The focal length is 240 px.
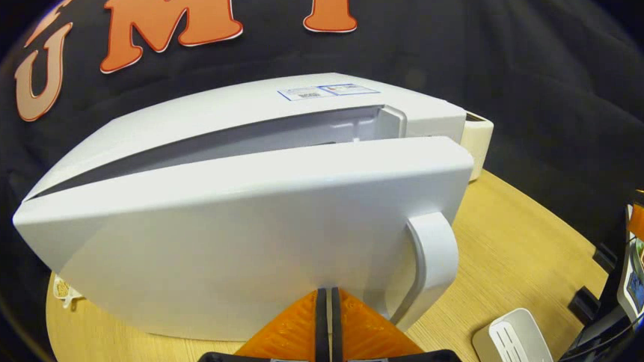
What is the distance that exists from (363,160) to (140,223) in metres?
0.108

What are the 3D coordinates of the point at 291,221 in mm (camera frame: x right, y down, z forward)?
(-13, 20, 100)

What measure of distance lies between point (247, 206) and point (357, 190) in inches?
1.79

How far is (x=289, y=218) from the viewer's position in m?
0.099

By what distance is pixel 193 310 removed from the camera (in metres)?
0.134

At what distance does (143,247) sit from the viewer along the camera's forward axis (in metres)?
0.094

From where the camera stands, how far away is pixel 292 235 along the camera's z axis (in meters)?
0.105

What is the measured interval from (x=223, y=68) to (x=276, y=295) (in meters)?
0.533

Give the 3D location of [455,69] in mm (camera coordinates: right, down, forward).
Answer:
(479, -464, 679)

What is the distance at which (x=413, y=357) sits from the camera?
0.191ft

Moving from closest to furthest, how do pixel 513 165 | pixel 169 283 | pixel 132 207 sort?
pixel 132 207 → pixel 169 283 → pixel 513 165

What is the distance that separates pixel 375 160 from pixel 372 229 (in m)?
0.039

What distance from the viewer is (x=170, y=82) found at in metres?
0.423

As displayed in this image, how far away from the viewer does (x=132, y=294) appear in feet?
0.378

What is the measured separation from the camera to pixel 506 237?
0.331m

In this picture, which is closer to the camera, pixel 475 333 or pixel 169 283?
pixel 169 283

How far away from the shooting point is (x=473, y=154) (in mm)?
394

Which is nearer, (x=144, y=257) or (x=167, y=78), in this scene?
(x=144, y=257)

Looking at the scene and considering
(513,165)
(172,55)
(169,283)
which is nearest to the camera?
(169,283)

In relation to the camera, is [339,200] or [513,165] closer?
[339,200]

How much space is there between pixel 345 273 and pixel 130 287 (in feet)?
0.499

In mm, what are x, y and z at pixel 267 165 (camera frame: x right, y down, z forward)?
(-23, -7, 97)

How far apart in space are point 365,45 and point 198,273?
0.672m
